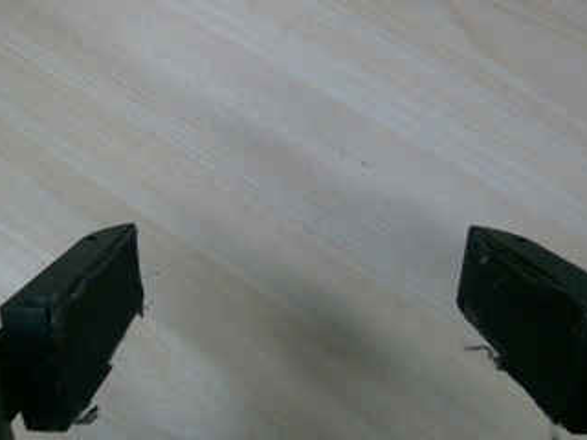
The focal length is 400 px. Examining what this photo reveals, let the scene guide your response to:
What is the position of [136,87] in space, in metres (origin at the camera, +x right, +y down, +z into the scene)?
(-0.064, -0.055, 0.159)

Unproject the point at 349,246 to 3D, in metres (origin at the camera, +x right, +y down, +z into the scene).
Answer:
(0.020, 0.010, 0.147)

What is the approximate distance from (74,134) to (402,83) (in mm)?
134

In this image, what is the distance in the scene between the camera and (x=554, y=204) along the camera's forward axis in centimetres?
15.5

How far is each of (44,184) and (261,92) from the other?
0.092 meters

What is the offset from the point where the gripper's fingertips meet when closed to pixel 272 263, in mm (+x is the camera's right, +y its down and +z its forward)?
(-9, 9, 32)

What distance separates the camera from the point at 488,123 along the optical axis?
16.1cm

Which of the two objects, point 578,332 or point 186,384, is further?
point 186,384

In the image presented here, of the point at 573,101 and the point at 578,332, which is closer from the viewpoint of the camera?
the point at 578,332

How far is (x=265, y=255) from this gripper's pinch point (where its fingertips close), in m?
0.035

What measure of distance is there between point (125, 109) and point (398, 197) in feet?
0.371

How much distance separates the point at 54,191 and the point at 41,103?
1.55 inches

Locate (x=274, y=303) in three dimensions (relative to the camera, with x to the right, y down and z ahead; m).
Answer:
(-0.007, 0.030, 0.141)

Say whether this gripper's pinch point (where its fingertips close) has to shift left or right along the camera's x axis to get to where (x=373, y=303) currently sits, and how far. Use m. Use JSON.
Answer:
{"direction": "right", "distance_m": 0.027}

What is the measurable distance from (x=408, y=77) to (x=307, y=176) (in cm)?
5.9

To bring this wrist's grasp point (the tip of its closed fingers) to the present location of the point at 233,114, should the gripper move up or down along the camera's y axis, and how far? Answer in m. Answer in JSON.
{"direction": "up", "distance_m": 0.049}

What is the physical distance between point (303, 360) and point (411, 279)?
1.88 inches

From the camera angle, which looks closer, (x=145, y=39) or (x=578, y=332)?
(x=578, y=332)

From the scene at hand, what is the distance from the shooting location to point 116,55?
162 millimetres

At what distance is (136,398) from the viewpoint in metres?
0.132

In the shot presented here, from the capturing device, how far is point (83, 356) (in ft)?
0.227

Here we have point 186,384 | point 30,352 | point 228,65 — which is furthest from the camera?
point 228,65

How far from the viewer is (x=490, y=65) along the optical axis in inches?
6.59

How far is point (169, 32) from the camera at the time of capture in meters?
0.166

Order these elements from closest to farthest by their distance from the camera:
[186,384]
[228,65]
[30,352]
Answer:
[30,352], [186,384], [228,65]

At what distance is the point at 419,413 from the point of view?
13.5 cm

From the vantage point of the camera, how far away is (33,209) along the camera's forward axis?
145 millimetres
